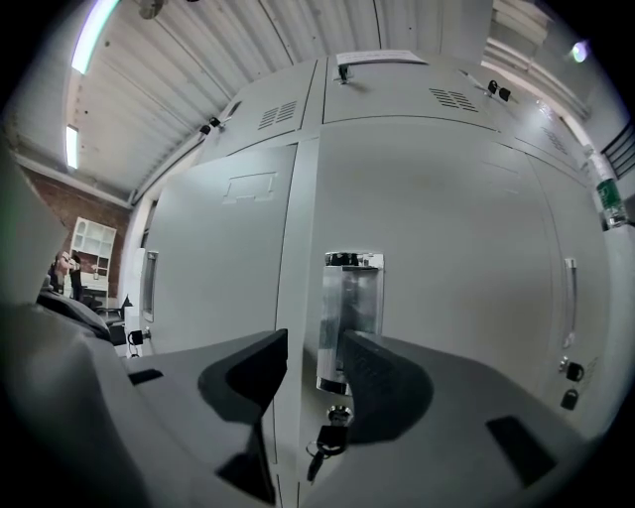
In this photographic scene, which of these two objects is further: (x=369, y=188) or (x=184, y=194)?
(x=184, y=194)

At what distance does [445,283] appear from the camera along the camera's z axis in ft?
0.292

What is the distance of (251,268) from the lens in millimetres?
138

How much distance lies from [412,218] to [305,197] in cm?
9.7

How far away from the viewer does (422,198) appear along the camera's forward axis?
10.6cm

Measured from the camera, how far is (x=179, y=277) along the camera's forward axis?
0.150m

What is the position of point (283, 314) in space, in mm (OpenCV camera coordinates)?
(-29, 49, 122)

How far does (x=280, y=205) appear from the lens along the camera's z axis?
5.71 inches

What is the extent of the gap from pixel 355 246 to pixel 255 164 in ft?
0.534

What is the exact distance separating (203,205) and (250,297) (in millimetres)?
140

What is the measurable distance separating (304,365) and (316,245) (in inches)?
4.00

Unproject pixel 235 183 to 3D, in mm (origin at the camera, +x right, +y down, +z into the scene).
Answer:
(-102, -92, 164)

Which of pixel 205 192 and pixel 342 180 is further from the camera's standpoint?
pixel 205 192

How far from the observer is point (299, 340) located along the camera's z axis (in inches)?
4.50

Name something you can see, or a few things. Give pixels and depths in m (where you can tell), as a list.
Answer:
- key (332, 429)
- locker door (456, 249): 0.090 m

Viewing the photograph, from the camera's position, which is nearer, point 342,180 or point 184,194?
point 342,180

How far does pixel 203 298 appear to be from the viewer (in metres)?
0.141

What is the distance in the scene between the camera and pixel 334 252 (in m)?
0.117
